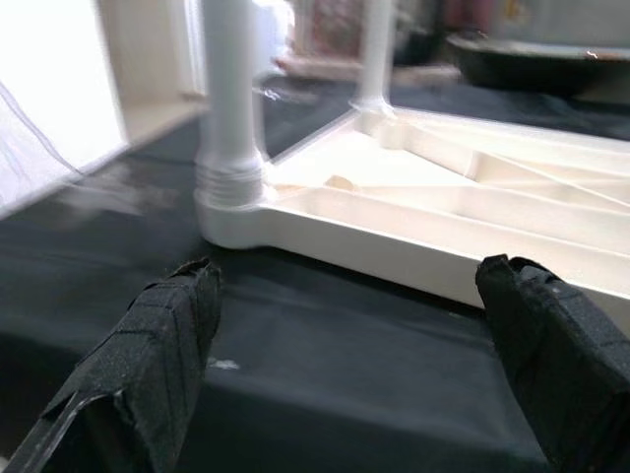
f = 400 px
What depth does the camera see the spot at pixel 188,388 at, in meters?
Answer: 0.079 metres
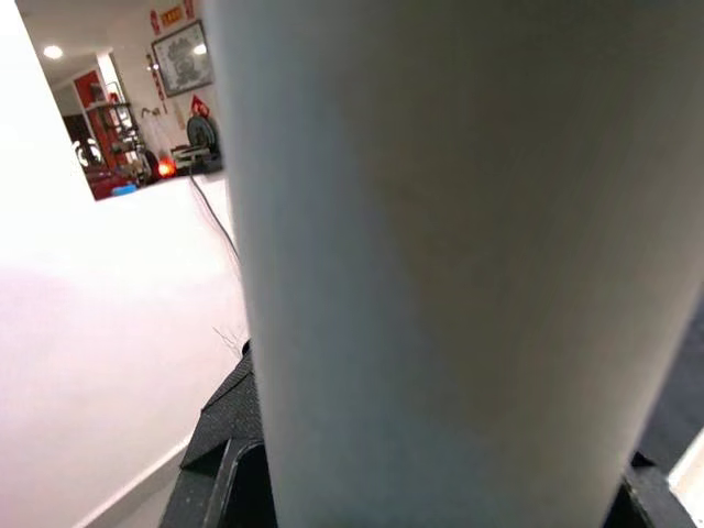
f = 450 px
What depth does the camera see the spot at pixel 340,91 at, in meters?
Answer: 0.035 metres
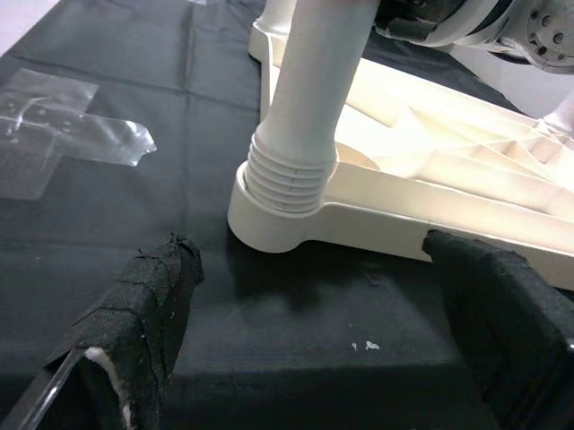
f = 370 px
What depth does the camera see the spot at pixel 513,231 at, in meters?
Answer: 0.242 metres
